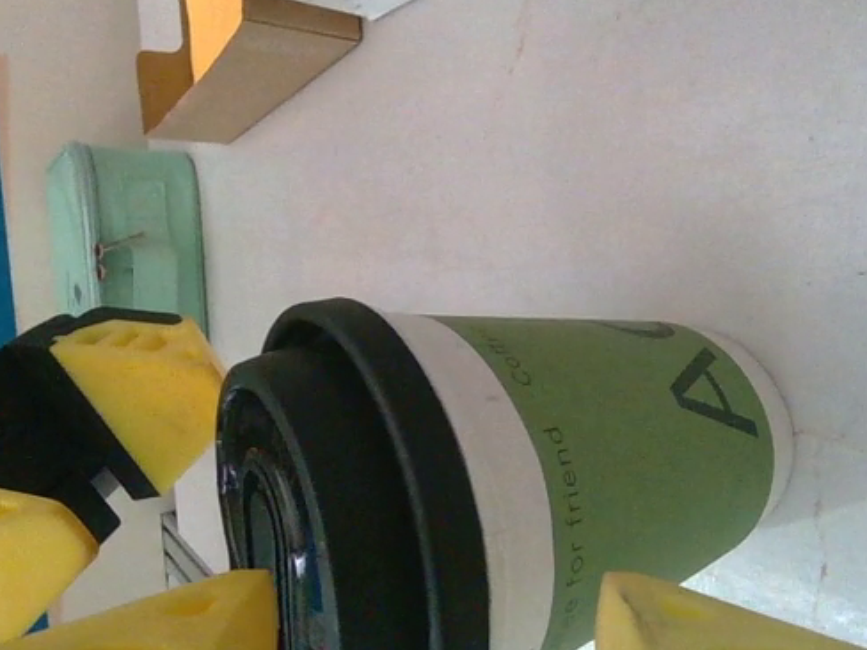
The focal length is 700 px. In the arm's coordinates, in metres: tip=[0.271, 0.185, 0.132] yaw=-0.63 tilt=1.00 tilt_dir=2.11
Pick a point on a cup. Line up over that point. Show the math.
Cup: pixel (572, 464)
Going straight down, the gripper lands at: (863, 461)
Gap right in the image ≈ -0.013 m
Gap up in the image ≈ 0.011 m
Image right, in the arm's axes = (cos(yaw), sin(yaw)) = (cos(-0.63), sin(-0.63)) = (0.808, -0.589)
Image up, in the arm's axes = (-sin(yaw), cos(yaw)) = (0.589, 0.808)
Move = gap right × image right + gap up × image up = -0.013 × (0.808, -0.589) + 0.011 × (0.589, 0.808) = (-0.004, 0.017) m
New position = tip + move = (0.271, 0.185) + (-0.004, 0.017) = (0.267, 0.202) m
Length of the move = √((-0.004)² + 0.017²) = 0.017 m
Lined up before moving (within 0.02 m)? 0.017 < 0.02, so yes
